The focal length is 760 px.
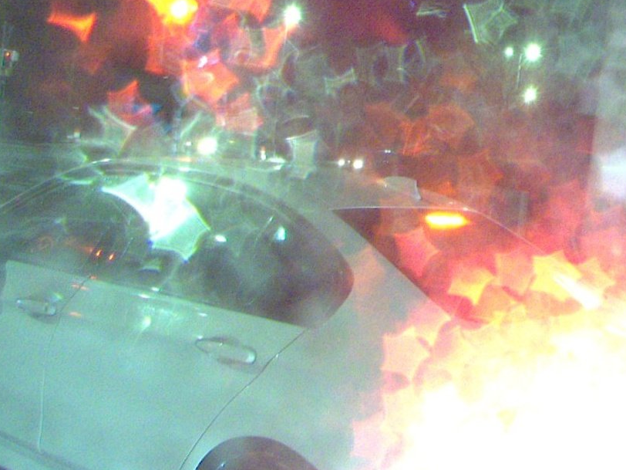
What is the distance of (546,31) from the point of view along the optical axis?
33696mm

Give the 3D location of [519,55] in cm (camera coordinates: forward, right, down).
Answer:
(3467, 976, -818)

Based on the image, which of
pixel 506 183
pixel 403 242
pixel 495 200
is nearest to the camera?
pixel 403 242

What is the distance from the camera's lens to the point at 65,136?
32.7 meters

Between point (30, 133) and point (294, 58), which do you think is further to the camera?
point (294, 58)

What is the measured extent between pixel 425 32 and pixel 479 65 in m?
9.43

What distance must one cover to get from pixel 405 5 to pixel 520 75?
8.36 metres

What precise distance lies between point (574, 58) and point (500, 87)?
24.0ft

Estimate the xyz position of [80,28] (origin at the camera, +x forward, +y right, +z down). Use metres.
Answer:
(42.89, -12.40, -10.85)

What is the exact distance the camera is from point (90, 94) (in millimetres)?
52569

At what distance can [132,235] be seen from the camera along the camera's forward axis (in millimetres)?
4054

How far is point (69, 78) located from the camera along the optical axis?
52.1 m

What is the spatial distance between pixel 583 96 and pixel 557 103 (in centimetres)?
64

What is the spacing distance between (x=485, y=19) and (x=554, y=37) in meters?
3.57

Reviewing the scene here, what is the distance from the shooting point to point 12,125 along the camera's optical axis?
31.2 meters

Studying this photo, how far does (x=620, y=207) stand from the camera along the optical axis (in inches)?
417

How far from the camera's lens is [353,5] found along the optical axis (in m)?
28.4

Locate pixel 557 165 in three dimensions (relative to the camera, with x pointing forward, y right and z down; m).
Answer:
(14.65, 4.87, -1.31)

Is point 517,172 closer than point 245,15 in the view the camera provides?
Yes

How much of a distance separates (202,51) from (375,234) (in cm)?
1048

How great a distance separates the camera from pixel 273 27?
74143mm

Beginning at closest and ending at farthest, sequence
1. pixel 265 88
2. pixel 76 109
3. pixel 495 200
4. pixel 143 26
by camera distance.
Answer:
pixel 495 200
pixel 76 109
pixel 143 26
pixel 265 88
